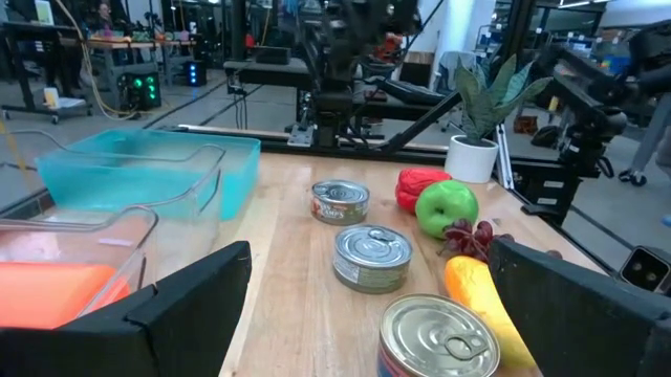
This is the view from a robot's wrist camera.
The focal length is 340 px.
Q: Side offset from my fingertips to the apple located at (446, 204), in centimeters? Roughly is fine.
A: Right 13 cm.
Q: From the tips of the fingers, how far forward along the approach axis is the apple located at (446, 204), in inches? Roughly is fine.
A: 12 in.
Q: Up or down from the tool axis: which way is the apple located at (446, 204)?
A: Down.
